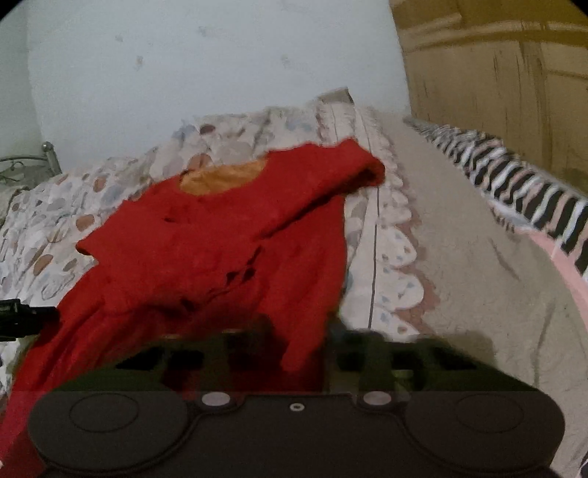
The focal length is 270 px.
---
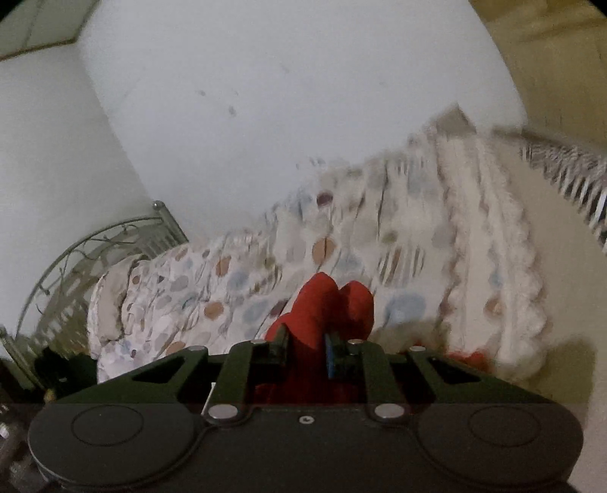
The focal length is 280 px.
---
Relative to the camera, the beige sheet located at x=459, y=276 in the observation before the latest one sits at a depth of 6.6 in.
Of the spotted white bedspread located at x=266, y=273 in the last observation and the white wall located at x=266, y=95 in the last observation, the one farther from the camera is the white wall.
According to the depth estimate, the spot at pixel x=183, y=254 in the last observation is 35.7 in from the camera.
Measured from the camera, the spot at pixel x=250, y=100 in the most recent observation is 52.0 in away.
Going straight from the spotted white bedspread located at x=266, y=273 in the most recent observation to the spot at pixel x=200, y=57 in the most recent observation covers 56.8 in.
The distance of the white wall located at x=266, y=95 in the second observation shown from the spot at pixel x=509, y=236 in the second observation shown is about 53.8 in.
